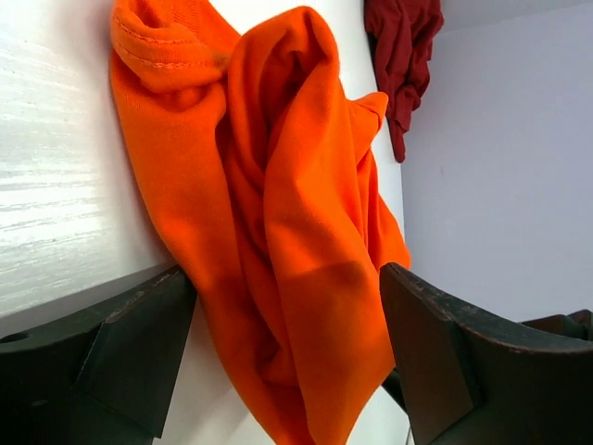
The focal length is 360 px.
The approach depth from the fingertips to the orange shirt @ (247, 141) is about 1.5 inches.
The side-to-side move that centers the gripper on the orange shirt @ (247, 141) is 0.6 inches left.
